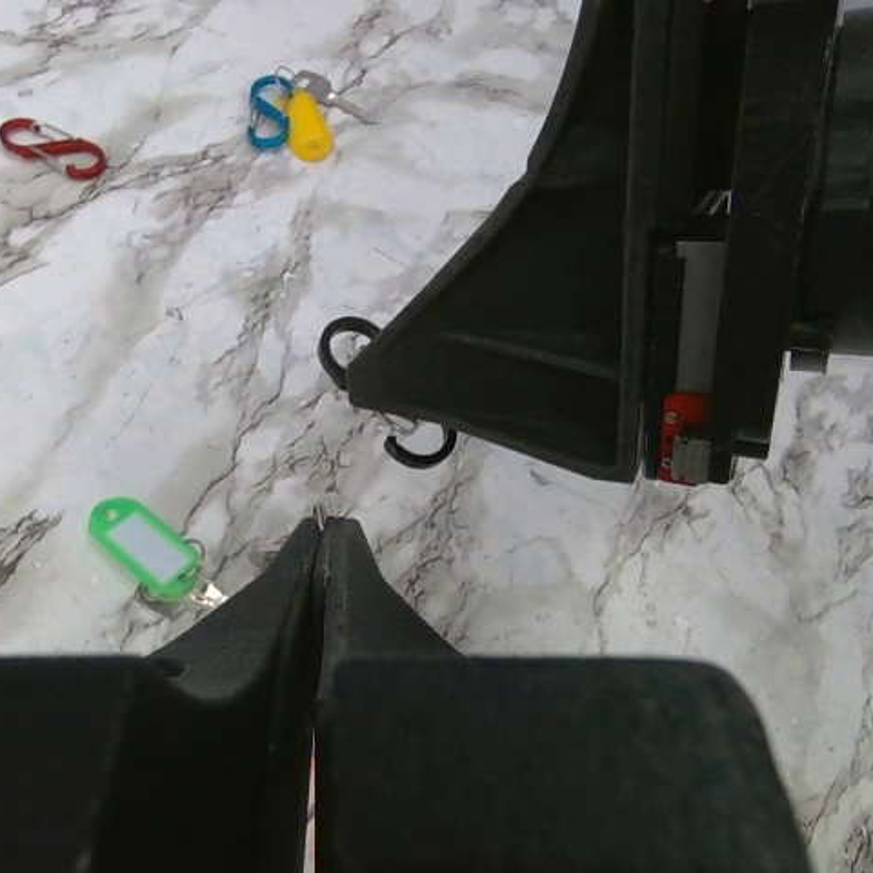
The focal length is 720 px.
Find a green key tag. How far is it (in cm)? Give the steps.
Pixel: (160, 559)
Endpoints: (126, 567), (167, 526)
Size in the image = √((167 - 126)² + (567 - 526)²) = 58 px
Real size ≈ 2.1 cm
Distance = focal length × real size / size in the image = 720 × 2.1 / 58 = 26.1 cm
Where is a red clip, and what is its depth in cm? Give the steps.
Pixel: (51, 146)
Endpoints: (0, 126), (102, 169)
Size in the image = √((102 - 0)² + (169 - 126)²) = 111 px
Real size ≈ 5.3 cm
Distance = focal length × real size / size in the image = 720 × 5.3 / 111 = 34.4 cm
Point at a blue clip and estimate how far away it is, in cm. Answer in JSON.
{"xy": [262, 110], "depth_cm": 37.6}
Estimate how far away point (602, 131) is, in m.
0.13
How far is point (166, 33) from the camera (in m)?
0.40
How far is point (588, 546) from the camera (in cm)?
30.8
